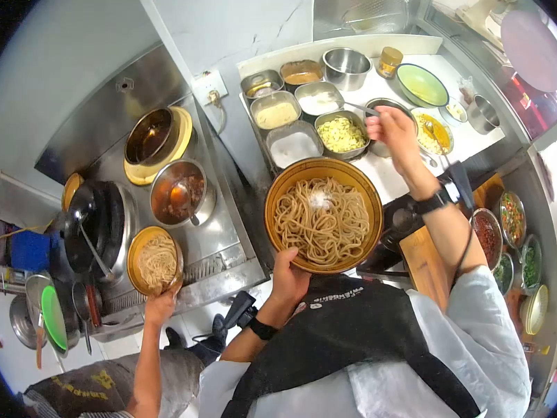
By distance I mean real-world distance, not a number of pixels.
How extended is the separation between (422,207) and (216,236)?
52.8cm

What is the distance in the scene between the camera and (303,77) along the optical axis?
502 millimetres

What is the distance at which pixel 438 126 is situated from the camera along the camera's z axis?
1.458 feet

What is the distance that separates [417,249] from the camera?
1.648 feet

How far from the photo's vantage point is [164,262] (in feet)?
1.694

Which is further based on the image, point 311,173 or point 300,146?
point 300,146

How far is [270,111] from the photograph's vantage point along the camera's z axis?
1.644ft

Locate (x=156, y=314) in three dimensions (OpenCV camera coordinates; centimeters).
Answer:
(-29.5, 24.8, 40.6)

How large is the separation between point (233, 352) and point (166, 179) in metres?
0.514

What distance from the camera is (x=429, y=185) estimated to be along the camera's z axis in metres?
0.254

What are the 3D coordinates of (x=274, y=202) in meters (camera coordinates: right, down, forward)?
(-0.008, -0.011, 0.372)

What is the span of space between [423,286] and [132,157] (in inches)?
40.80

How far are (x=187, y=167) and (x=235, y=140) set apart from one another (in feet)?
1.089

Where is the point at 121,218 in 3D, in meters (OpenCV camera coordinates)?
(-0.556, 0.028, 0.609)

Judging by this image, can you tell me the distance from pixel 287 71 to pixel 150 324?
28.63 inches

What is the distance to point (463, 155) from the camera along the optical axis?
420 mm

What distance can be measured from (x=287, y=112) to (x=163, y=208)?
18.31 inches

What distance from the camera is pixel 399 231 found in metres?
0.969

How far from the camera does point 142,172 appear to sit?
642mm
